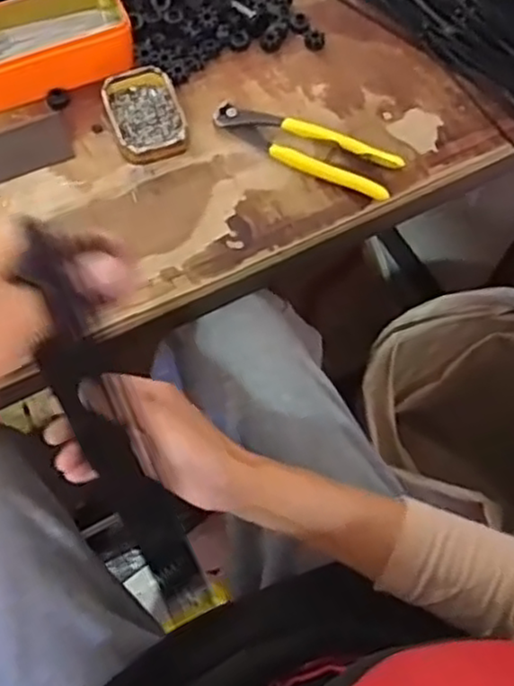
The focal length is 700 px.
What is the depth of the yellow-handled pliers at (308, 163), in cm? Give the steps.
Edge pixels: (224, 102), (400, 168)
Actual span across the view ~ 16.5 cm
Apparent span = sqrt((400 - 224)**2 + (168 - 102)**2) = 188 px
Distance from the camera = focal length * actual span / apparent span = 700 * 16.5 / 188 = 61.4 cm
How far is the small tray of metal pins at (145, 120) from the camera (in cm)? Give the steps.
Edge pixels: (129, 70), (159, 159)
Actual span across the view ~ 8.2 cm
Apparent span = sqrt((159 - 129)**2 + (159 - 70)**2) = 94 px
Distance from the camera = focal length * actual span / apparent span = 700 * 8.2 / 94 = 61.1 cm
